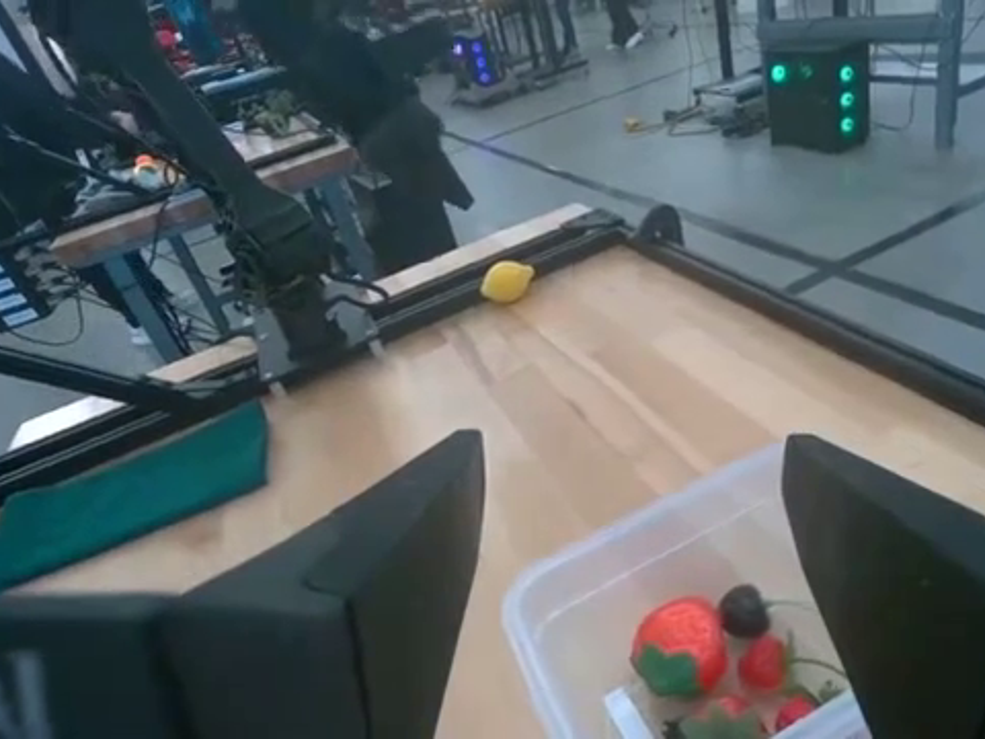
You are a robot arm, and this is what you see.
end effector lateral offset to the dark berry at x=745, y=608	7.8 centimetres right
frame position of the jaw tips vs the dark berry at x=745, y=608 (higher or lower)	Higher
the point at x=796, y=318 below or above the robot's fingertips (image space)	Above
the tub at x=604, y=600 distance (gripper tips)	22.4 centimetres
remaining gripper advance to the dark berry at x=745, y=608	17.7 centimetres
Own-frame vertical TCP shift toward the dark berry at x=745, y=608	Down
